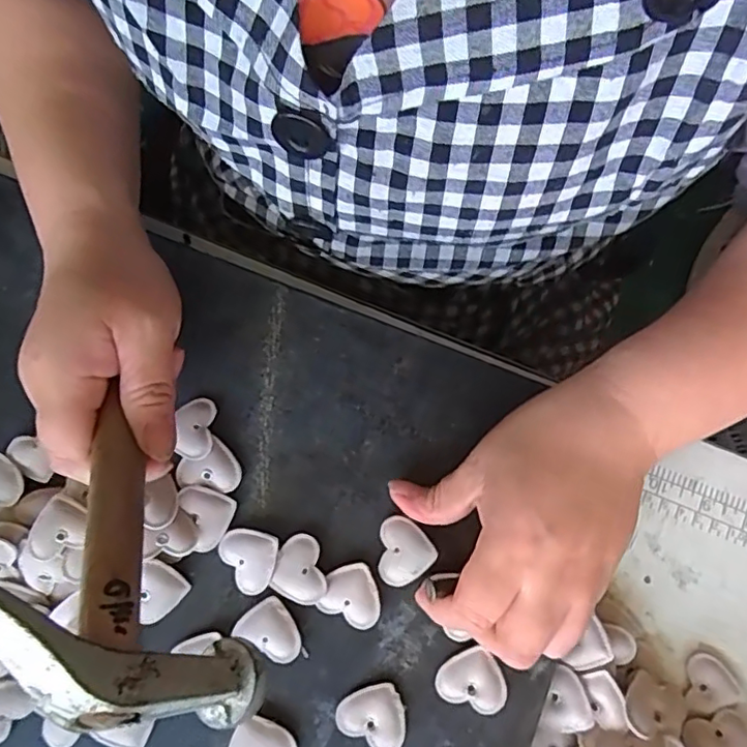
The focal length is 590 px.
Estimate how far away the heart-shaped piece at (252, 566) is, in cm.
30.8
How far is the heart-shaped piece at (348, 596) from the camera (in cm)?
30.5
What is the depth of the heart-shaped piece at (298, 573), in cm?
30.8
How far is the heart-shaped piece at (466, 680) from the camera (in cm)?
29.7
